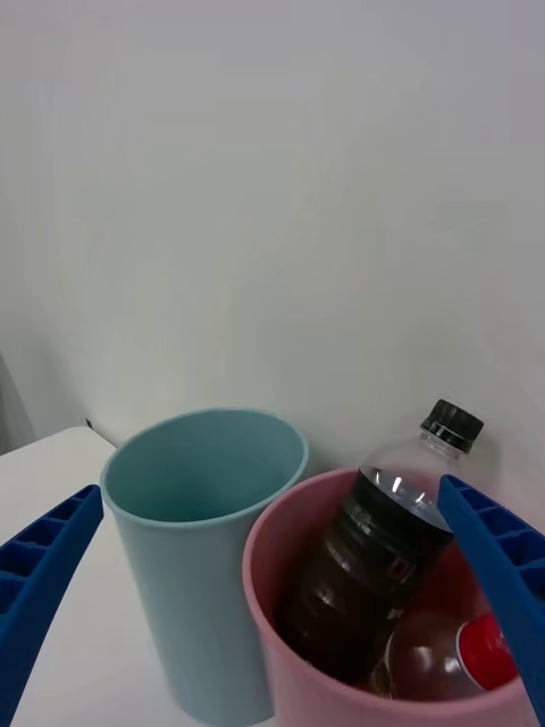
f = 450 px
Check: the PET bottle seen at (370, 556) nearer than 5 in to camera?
no
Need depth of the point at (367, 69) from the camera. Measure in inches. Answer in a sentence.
The picture puts the point at (367, 69) at a depth of 10.6 in.
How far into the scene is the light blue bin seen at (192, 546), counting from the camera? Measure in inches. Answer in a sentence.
The z-distance from the camera to the light blue bin seen at (192, 546) is 11.5 in.
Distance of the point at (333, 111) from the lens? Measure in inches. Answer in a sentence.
The picture puts the point at (333, 111) at a depth of 11.6 in.
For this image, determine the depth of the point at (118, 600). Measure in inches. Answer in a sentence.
Relative to the camera, the point at (118, 600) sits at a depth of 19.9 in.
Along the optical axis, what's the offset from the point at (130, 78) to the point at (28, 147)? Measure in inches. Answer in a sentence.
With the point at (130, 78) set to zero depth, the point at (28, 147) sits at 10.0 in.
